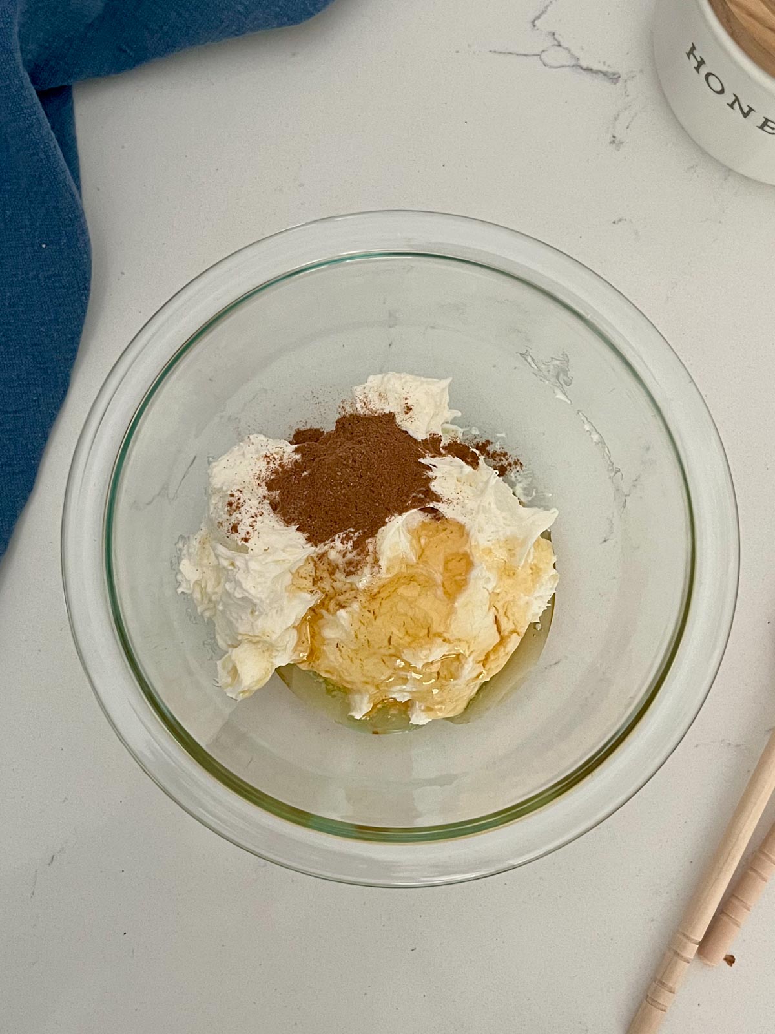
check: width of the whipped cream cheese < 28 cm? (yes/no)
Yes
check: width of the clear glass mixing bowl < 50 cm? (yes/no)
Yes
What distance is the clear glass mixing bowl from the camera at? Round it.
42 cm
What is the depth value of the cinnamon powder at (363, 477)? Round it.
38 cm
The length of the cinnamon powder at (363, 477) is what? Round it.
7 cm
